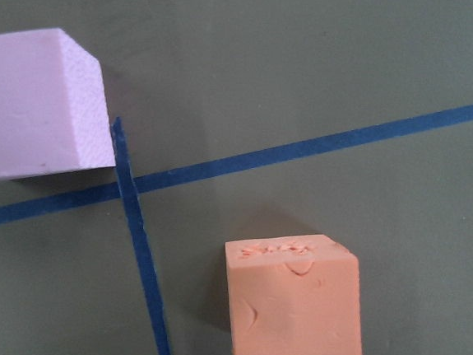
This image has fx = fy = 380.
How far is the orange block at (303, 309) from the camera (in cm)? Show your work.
Physical span: about 6.1 cm
Opposite edges: (229, 315), (360, 306)
Apparent span = sqrt((360 - 229)^2 + (315 - 306)^2) = 131 px
Depth = focal length * physical span / apparent span = 380 * 6.1 / 131 = 17.7 cm
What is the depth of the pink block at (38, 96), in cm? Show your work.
Physical span: about 6.0 cm
Opposite edges: (31, 31), (47, 174)
Apparent span = sqrt((47 - 31)^2 + (174 - 31)^2) = 144 px
Depth = focal length * physical span / apparent span = 380 * 6.0 / 144 = 15.8 cm
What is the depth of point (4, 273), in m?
0.224
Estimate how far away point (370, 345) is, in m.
0.245
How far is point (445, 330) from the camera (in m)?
0.249
